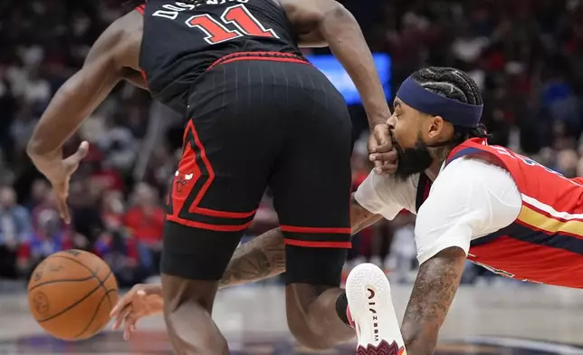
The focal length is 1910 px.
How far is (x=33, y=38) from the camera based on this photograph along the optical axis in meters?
31.3

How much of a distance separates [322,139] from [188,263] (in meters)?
0.70

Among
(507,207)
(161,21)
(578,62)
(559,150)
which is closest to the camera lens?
(507,207)

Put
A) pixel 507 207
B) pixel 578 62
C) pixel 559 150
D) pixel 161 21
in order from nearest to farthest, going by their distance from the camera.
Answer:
1. pixel 507 207
2. pixel 161 21
3. pixel 559 150
4. pixel 578 62

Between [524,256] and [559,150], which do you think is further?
[559,150]

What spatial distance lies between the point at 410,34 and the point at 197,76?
2306cm

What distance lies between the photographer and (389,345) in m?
5.90

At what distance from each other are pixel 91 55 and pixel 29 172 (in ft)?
59.5

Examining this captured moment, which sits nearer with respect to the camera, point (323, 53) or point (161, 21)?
point (161, 21)

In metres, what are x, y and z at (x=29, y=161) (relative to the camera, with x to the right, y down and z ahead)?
(-3.68, -0.22, 26.80)

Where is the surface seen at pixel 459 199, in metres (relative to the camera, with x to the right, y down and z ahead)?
(0.55, 0.07, 6.24)

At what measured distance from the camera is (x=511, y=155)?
6750mm

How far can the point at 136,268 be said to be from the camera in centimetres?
2178

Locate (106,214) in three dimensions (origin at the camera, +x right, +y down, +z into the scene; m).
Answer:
(-2.29, 0.45, 23.61)

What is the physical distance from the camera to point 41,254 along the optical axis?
22.2 metres

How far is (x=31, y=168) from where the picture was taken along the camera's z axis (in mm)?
26359

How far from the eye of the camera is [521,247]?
269 inches

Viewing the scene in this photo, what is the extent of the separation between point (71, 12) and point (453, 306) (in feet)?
48.8

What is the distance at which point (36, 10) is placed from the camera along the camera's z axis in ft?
106

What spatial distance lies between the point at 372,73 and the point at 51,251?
14471 millimetres

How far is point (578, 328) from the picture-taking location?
16.1 meters

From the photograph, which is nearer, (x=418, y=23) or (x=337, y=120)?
(x=337, y=120)

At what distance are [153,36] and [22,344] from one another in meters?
7.06
